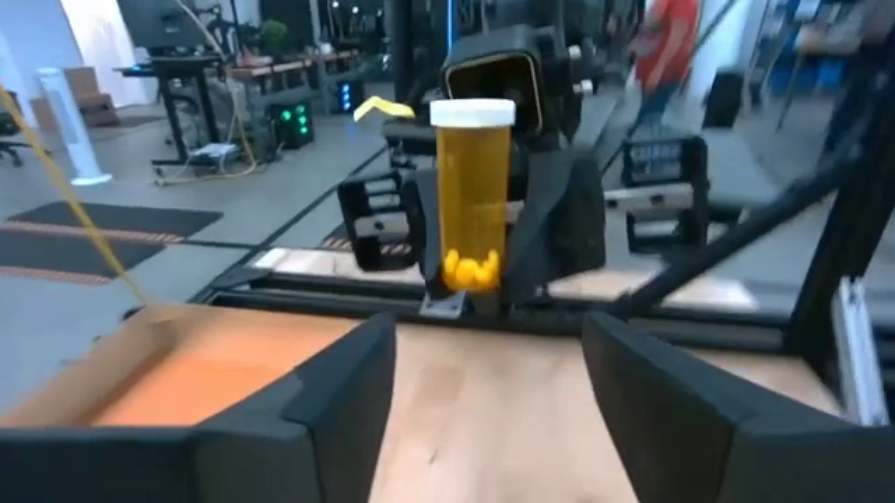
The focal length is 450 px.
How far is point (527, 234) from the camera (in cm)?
16.9
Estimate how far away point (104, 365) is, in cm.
43.7
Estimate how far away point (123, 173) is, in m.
3.90
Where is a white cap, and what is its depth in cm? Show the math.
Location: (473, 113)
Opposite edges: (430, 113), (515, 113)
Apparent span = 515 − 430 = 85 px
Actual span ≈ 2.6 cm
Distance from the camera = focal length × actual span / apparent span = 450 × 2.6 / 85 = 13.8 cm
